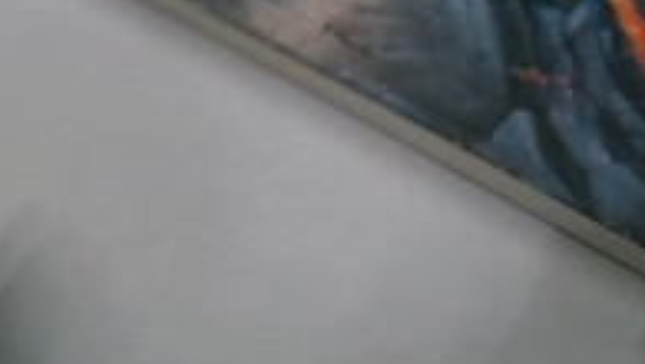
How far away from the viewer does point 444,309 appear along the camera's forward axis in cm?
10.9

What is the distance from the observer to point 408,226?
11.3cm

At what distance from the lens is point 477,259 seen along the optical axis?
0.112m

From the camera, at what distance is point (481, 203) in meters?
0.116

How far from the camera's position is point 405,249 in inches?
4.40

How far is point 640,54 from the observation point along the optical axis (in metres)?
0.124

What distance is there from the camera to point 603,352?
0.357 ft
